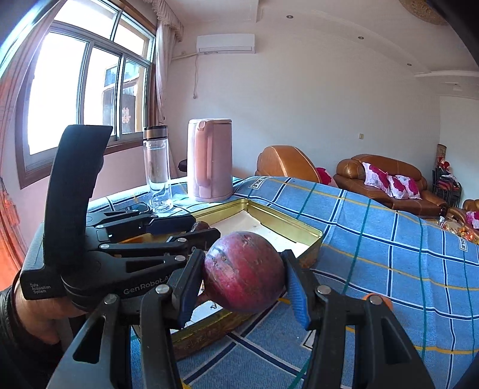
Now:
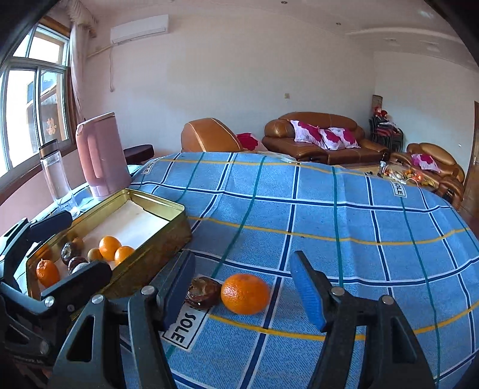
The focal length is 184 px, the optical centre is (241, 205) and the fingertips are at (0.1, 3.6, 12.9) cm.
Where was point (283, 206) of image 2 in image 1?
[383, 246]
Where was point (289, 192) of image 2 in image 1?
[389, 234]
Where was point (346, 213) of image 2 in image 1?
[427, 259]
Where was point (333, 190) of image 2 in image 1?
[419, 238]
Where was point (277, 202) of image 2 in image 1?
[379, 242]
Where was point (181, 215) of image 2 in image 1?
[320, 237]
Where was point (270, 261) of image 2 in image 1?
[380, 288]
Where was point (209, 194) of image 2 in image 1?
[323, 223]
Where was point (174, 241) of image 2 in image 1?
[309, 261]
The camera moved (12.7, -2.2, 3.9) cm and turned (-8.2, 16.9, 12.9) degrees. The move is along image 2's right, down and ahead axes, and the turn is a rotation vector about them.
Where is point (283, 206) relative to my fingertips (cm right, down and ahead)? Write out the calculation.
Match in image 1: (383, 246)
Lens distortion: too large to triangulate
Depth ≈ 32.9 cm
Right of the camera = (x − centre x) × depth / focal length = (283 − 241) × 32.9 / 184 = 7.5 cm
Down from the camera = (y − centre y) × depth / focal length = (206 − 205) × 32.9 / 184 = 0.2 cm
From the fingertips = (right, down, depth) − fingertips = (7.5, 0.2, 32.9) − (0.1, 3.6, 12.9) = (7.4, -3.4, 20.0) cm
Is that point where the fingertips would close? no
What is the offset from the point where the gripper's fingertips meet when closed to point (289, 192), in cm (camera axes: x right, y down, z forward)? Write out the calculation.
Match in image 1: (389, 234)
Lens distortion: too large to triangulate
Depth ≈ 33.7 cm
Right of the camera ≈ 8.9 cm
Down from the camera ≈ -2.5 cm
From the fingertips = (right, down, depth) − fingertips = (8.9, -2.5, 33.7) − (0.1, 3.6, 12.9) = (8.8, -6.1, 20.8) cm
Is that point where the fingertips would close? no
